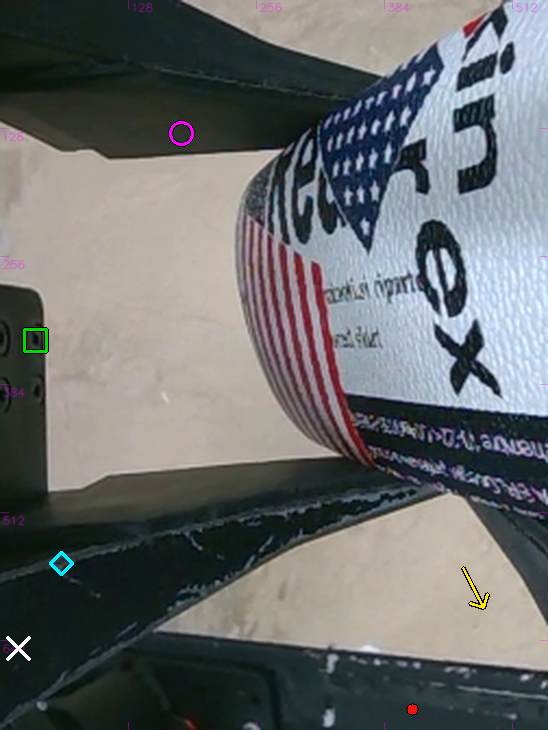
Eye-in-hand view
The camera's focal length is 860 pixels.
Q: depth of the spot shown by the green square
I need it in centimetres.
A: The spot shown by the green square has a depth from the camera of 17.2 centimetres.
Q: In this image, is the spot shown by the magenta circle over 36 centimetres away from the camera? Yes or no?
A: no
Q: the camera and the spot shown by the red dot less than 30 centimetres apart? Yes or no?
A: no
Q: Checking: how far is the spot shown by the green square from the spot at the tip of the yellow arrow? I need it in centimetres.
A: The straight-line distance between the spot shown by the green square and the spot at the tip of the yellow arrow is 31.4 centimetres.
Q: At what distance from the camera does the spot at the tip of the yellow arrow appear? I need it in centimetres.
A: Along the camera's viewing axis, the spot at the tip of the yellow arrow is 42.1 centimetres out.
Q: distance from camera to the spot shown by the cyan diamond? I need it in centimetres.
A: From where the picture was taken, the spot shown by the cyan diamond is about 11.4 centimetres away.
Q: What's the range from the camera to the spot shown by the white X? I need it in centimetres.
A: The spot shown by the white X appears at a camera distance of 11.0 centimetres.
